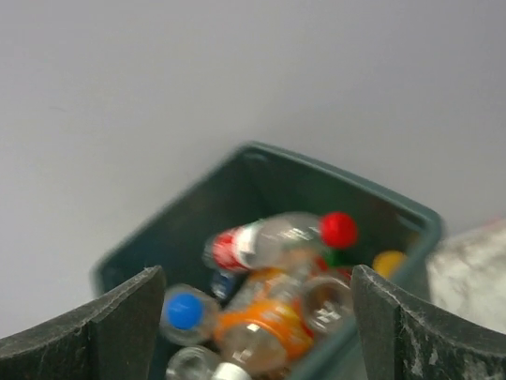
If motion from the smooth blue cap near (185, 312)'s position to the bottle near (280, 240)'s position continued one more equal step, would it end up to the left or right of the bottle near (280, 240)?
right
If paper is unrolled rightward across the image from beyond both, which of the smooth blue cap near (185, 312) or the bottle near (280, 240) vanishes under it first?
the smooth blue cap
